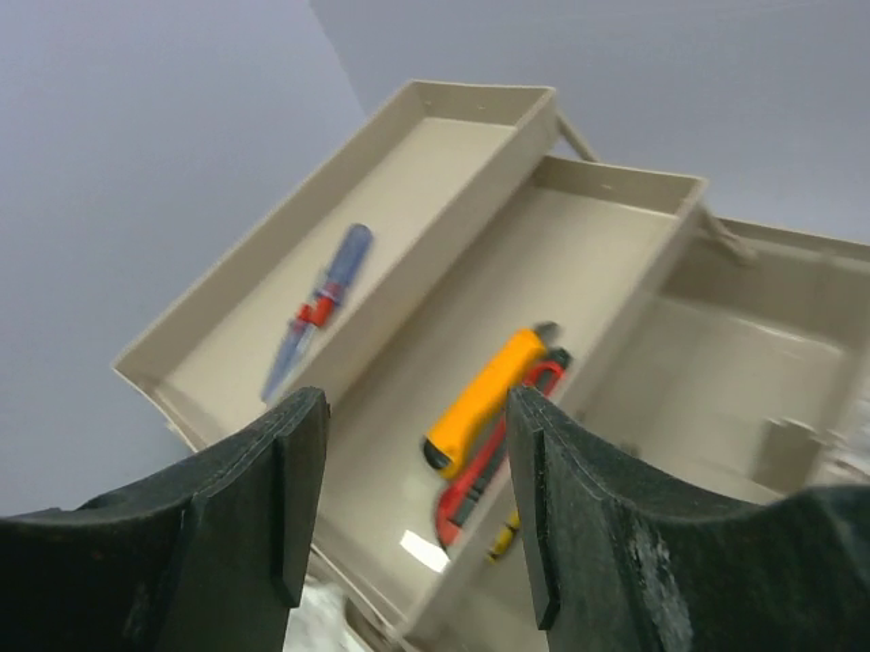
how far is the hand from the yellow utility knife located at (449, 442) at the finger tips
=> roughly 22 cm
